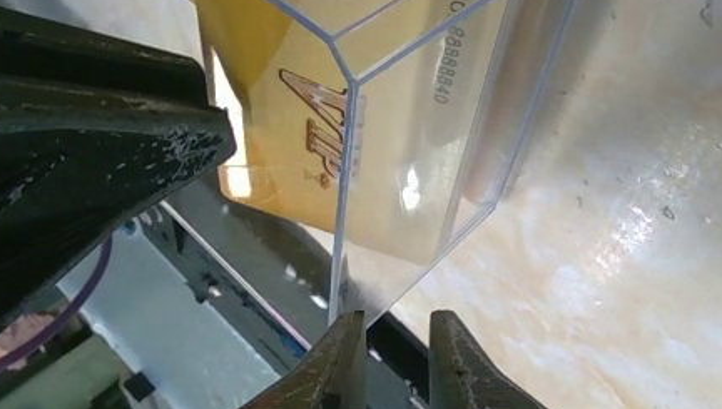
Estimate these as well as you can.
Which would the camera see as farther away: the point at x=687, y=259 or the point at x=406, y=326?
1) the point at x=687, y=259
2) the point at x=406, y=326
=> 2)
Which would the camera see as farther away: the point at x=184, y=408 or the point at x=171, y=154?
1) the point at x=171, y=154
2) the point at x=184, y=408
=> 2)
Which would the camera see as farther away: the point at x=679, y=72 or the point at x=550, y=189?
1) the point at x=679, y=72
2) the point at x=550, y=189
=> 2)
what depth is the point at x=147, y=117 at
1) 8.0 centimetres
2) 4.8 centimetres
3) 13.2 centimetres
=> 3)
How far are the point at x=406, y=326 and the point at x=687, y=259 from each other?
1) 71.8 centimetres
2) 23.8 centimetres
3) 41.4 centimetres
4) 13.7 centimetres
=> 4)
